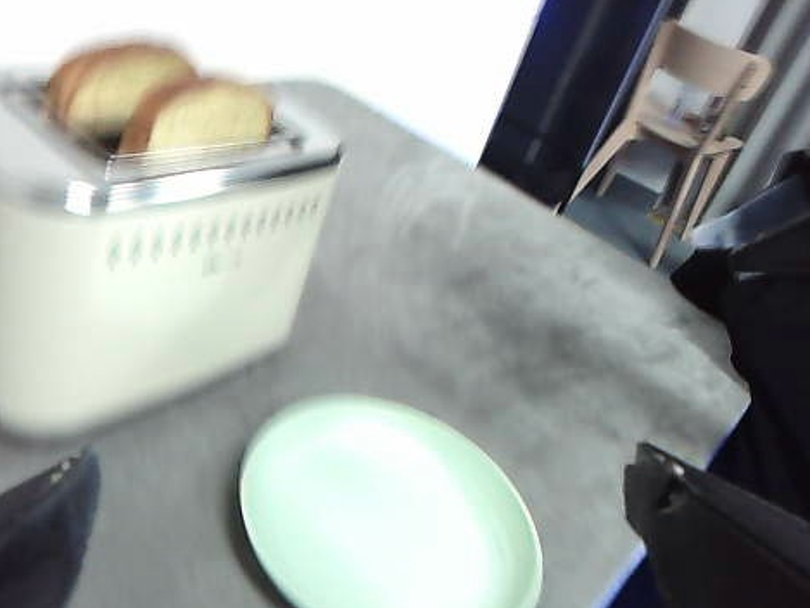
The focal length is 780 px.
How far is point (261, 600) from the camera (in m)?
0.445
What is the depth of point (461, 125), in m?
1.763
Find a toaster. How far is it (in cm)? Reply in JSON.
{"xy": [95, 278], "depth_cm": 42.6}
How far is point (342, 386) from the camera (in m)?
0.628
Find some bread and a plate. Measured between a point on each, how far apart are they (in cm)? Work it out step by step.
Bread: pixel (194, 113), depth ≈ 45.0 cm
Plate: pixel (386, 527), depth ≈ 50.4 cm
Gap in the image plane ≈ 27.6 cm
Depth gap = 50.4 - 45.0 = 5.4 cm
Distance = sqrt(gap in the image plane^2 + depth gap^2) = sqrt(27.6^2 + 5.4^2) = 28.1 cm
